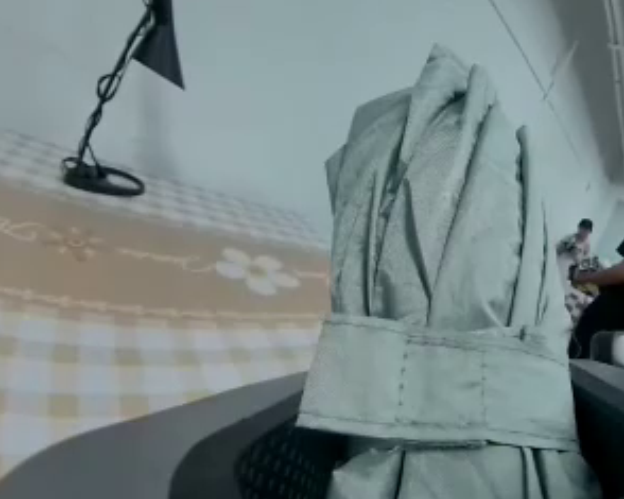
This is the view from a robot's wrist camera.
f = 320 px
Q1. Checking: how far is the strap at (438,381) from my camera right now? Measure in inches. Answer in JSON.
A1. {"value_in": 3.1}

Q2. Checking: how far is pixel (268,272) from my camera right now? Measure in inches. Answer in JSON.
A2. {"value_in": 29.7}

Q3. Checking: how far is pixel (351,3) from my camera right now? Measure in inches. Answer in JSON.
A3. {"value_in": 40.3}

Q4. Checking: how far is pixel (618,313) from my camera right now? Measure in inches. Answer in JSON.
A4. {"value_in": 40.3}

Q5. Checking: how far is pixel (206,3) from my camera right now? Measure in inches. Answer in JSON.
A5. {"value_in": 34.5}

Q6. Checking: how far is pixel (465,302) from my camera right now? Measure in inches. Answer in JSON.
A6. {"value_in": 3.3}

